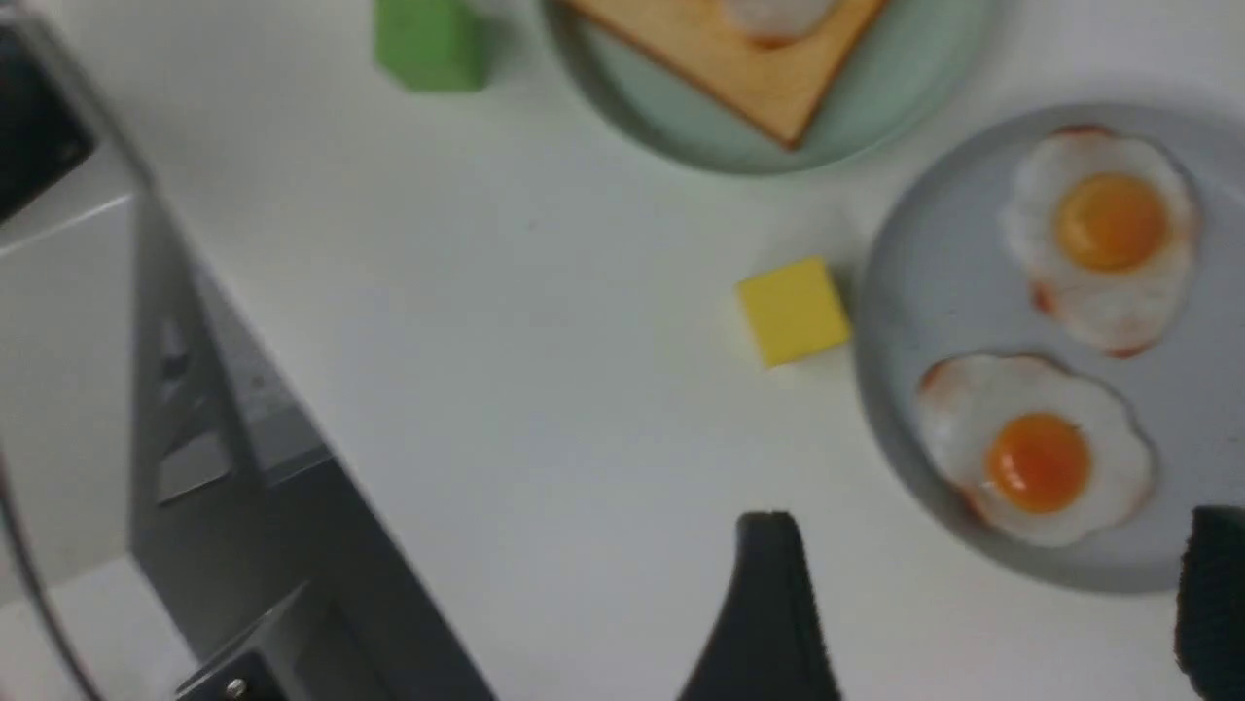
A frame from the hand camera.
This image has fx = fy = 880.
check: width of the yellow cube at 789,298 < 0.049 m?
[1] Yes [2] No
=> 1
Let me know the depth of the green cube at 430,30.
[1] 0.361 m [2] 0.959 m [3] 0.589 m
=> 1
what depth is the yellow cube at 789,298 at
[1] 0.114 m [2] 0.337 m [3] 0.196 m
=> 2
